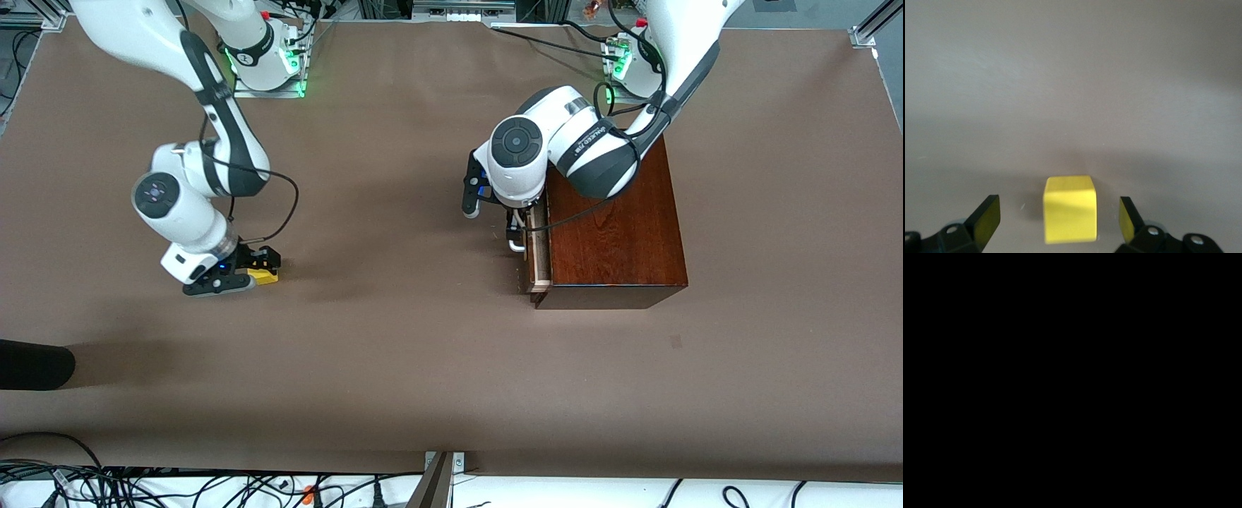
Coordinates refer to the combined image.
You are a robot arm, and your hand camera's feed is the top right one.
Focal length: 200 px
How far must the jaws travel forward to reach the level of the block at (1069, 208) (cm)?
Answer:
Around 2.6 centimetres.
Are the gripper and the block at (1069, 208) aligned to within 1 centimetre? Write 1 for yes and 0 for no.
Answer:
0
